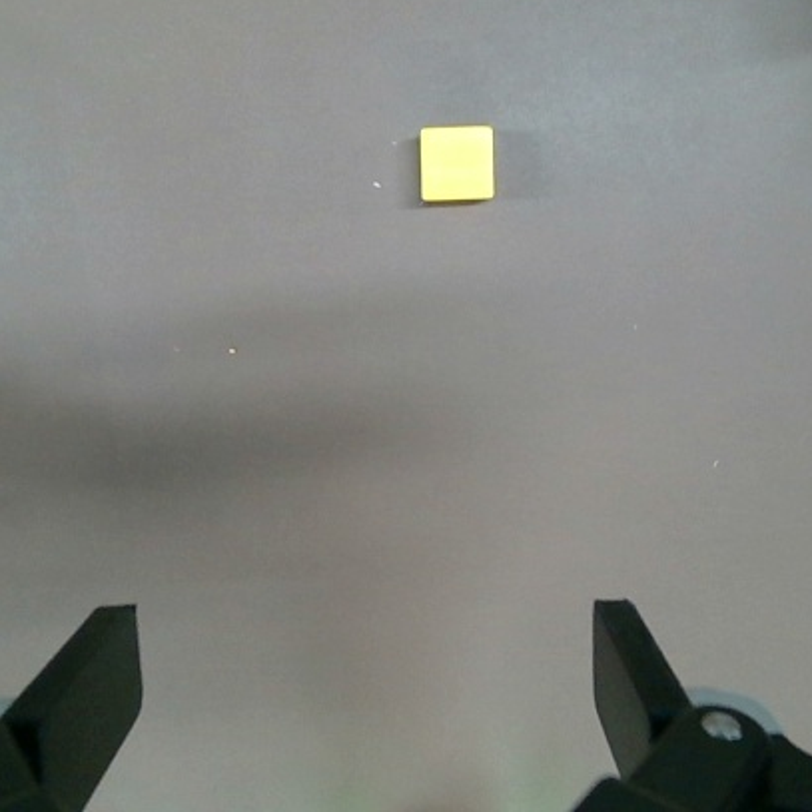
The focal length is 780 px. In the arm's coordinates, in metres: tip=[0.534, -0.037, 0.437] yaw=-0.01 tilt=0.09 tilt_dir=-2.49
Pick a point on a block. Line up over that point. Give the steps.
Block: at (457, 166)
Going straight down, the gripper lands at: (438, 316)
Offset right in the image ≈ 0.016 m
Offset up in the image ≈ 0.112 m
Image right, in the arm's axes = (cos(yaw), sin(yaw)) = (cos(-0.01), sin(-0.01)) = (1.000, -0.010)
Image up, in the arm's axes = (-sin(yaw), cos(yaw)) = (0.010, 1.000)
Move = offset right × image right + offset up × image up = 0.016 × (1.000, -0.010) + 0.112 × (0.010, 1.000) = (0.017, 0.112) m
New position = tip + move = (0.534, -0.037) + (0.017, 0.112) = (0.551, 0.075) m
Distance to move = √(0.017² + 0.112²) = 0.113 m
Lined up to begin with (within 0.02 m)? 0.113 ≥ 0.02, so no
